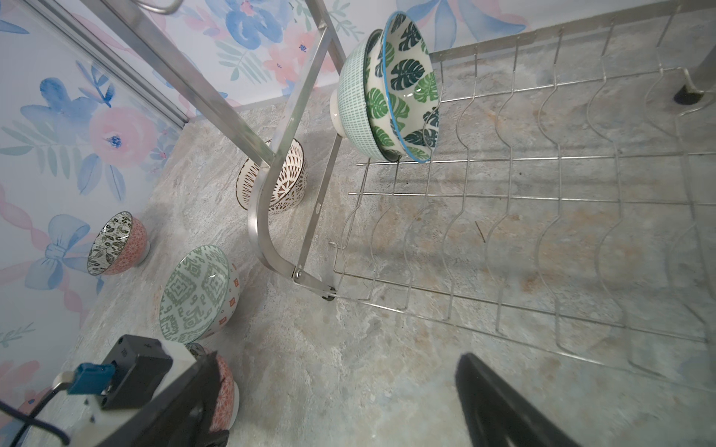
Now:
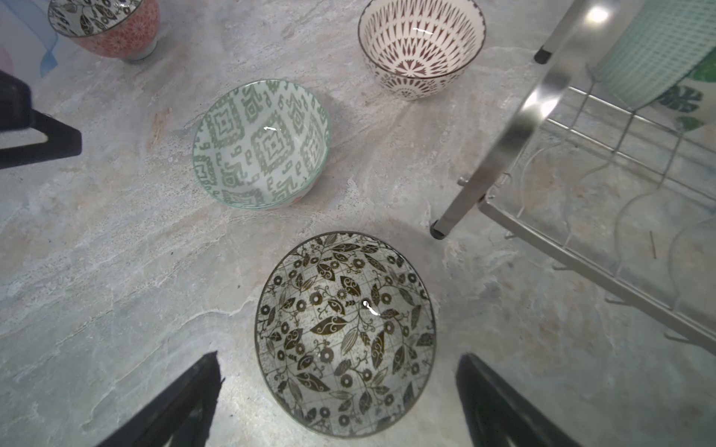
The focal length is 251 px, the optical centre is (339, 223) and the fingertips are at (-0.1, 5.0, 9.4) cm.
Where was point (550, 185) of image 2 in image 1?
[396, 221]
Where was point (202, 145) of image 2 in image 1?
[165, 310]
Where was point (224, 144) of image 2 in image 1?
[183, 299]
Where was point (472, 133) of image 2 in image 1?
[337, 209]
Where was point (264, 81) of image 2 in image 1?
[196, 249]
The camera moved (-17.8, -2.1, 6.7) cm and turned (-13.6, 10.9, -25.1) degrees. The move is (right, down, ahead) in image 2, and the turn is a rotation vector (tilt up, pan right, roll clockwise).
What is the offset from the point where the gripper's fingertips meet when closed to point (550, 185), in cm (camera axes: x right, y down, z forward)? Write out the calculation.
In image 1: (396, 221)
Lens distortion: small
Corrected for the turn = (396, 221) rotated by (13.6, -10.9, 25.1) degrees = (358, 177)
Disparity in x = 358 - 550 = -192 px
Pixels from centre = 358 - 339 = 19 px
Depth = (focal length * move right - pixels from centre * move ahead) / disparity = (251 * (-17.8) - 19 * 6.7) / (-192) = (-4467.8 - 127.3) / (-192) = -4595.1 / (-192) = 23.9 cm
Right of the camera: about 20.3 cm
Down from the camera: about -3.4 cm
Offset = (right, down, depth) - fingertips = (20.3, -3.4, 23.9) - (-0.1, 5.0, 9.4) = (20.4, -8.4, 14.5) cm
Would the fingertips close on that exact spot? no
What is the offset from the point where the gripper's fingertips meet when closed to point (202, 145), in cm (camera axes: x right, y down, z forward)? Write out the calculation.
In image 1: (165, 310)
Lens distortion: small
Corrected for the turn = (165, 310) rotated by (13.6, -10.9, 25.1) degrees = (76, 154)
Disparity in x = 76 - 202 = -126 px
Pixels from centre = 76 - 339 = -263 px
Depth = (focal length * move right - pixels from centre * move ahead) / disparity = (251 * (-17.8) - (-263) * 6.7) / (-126) = (-4467.8 - (-1762.1)) / (-126) = -2705.7 / (-126) = 21.5 cm
Right of the camera: about -11.7 cm
Down from the camera: about -6.3 cm
Offset = (right, down, depth) - fingertips = (-11.7, -6.3, 21.5) - (-0.1, 5.0, 9.4) = (-11.6, -11.3, 12.1) cm
Would the fingertips close on that exact spot? no
